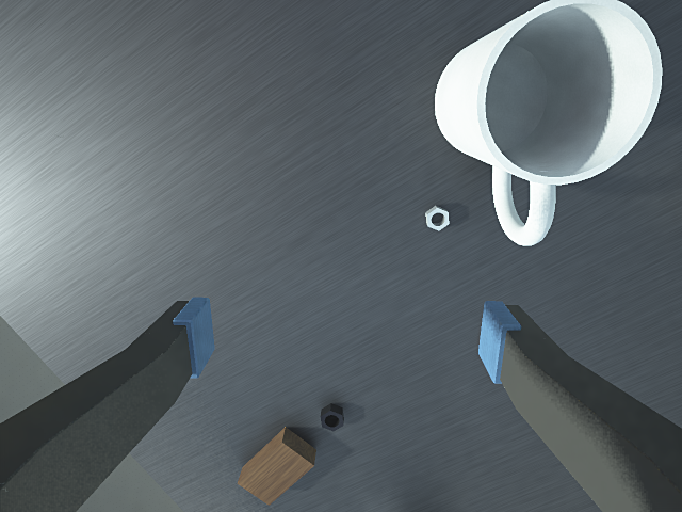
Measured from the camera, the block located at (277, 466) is 32 cm away.
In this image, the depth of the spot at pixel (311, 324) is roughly 30 cm.
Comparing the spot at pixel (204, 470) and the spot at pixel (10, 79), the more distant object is the spot at pixel (204, 470).
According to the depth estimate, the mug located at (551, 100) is 24 cm from the camera.
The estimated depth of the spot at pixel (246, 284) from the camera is 29 cm.
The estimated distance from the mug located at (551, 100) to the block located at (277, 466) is 30 cm.
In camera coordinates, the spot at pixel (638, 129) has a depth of 16 cm.
